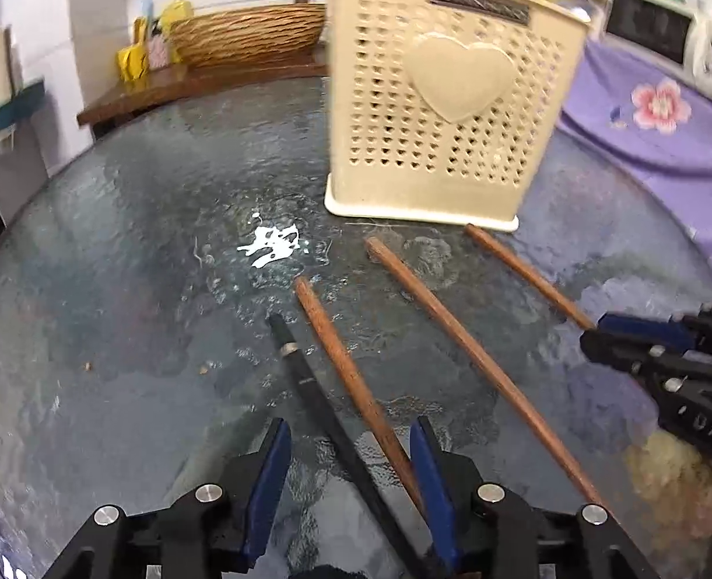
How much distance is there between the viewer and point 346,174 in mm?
206

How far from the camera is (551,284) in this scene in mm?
198

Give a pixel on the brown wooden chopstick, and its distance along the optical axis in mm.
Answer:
(347,379), 142 mm

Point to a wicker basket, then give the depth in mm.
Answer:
(248, 38), 593 mm

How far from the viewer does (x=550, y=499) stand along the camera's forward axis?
0.356 ft

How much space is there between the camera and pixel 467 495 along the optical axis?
2.81 inches

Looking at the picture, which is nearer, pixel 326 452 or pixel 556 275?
pixel 326 452

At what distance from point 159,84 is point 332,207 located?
27.04 inches

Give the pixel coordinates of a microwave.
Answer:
(651, 29)

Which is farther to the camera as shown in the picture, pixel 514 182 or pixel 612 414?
pixel 514 182

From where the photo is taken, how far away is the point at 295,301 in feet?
0.568

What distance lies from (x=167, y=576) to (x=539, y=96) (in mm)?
239

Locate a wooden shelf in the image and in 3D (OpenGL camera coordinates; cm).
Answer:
(202, 87), at (-31.2, 42.8, -61.0)

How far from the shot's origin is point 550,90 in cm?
15.5

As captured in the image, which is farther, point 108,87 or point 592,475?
point 108,87

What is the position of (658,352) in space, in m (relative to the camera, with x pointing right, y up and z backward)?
(0.127, -0.021, -0.109)

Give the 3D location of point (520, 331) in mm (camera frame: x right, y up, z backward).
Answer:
(84, -20, -169)

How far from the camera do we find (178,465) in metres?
0.111

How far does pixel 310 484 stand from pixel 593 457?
12.4 cm

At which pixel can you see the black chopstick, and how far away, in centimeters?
(318, 403), 13.6 centimeters

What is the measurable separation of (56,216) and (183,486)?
28.2cm

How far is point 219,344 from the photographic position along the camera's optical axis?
5.99 inches
